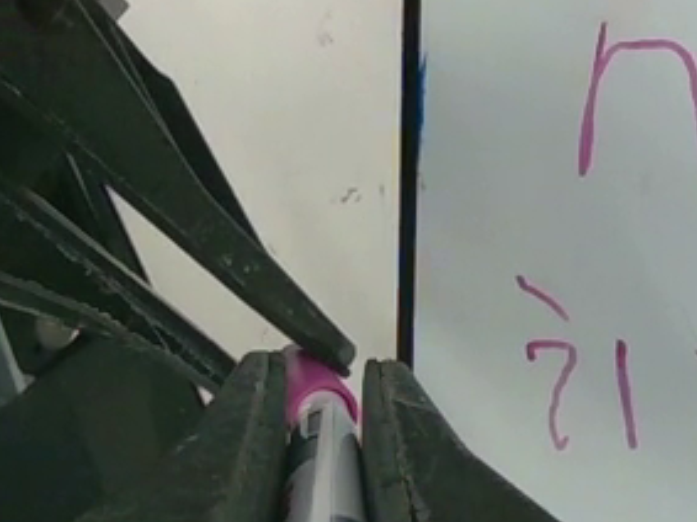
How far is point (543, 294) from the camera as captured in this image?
1.013ft

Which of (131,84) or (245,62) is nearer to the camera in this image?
(131,84)

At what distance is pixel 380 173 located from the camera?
479mm

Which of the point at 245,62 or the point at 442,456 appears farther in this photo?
the point at 245,62

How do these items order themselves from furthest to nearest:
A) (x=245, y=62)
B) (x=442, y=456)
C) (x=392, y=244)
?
(x=245, y=62), (x=392, y=244), (x=442, y=456)

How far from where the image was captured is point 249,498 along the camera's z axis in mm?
94

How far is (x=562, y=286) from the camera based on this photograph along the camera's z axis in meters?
0.30

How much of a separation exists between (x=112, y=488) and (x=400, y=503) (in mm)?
425

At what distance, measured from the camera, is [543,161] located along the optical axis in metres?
0.30

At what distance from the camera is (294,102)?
20.14 inches

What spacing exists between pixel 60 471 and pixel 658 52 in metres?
0.36

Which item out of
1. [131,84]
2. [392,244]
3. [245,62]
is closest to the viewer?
[131,84]

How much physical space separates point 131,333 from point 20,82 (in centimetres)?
4.5

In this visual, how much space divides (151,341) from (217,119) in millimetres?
363

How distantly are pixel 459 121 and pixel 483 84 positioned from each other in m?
0.01

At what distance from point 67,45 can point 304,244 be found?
1.059 ft

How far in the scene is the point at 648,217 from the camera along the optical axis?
28.5 cm

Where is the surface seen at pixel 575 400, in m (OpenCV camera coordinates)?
(0.066, 0.040, 0.313)

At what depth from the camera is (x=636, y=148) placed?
28.2cm

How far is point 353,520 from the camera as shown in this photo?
103 millimetres

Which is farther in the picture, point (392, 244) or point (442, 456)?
point (392, 244)

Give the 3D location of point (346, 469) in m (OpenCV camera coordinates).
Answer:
(0.000, 0.022, 0.115)

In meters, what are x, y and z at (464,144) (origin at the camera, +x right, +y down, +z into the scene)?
(0.033, -0.034, 0.310)
